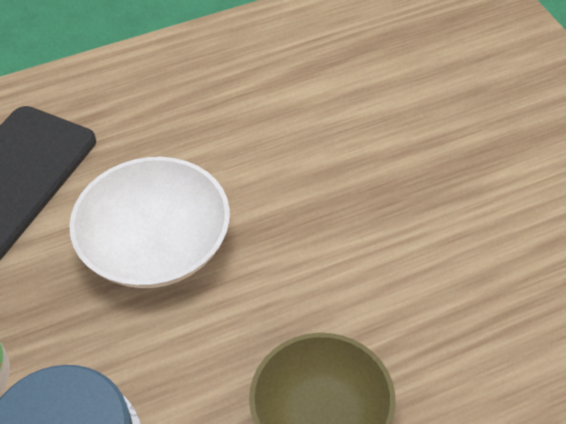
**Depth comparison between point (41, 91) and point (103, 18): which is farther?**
point (103, 18)

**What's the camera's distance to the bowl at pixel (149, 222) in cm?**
59.7 cm

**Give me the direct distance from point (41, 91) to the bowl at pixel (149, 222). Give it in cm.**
15.9 cm

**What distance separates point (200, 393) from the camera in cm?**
52.6 cm

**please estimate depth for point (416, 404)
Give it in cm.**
51.9 cm

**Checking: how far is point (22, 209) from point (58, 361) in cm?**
11.6 cm

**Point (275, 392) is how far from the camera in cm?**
51.5 cm

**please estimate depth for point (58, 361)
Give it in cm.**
54.0 cm

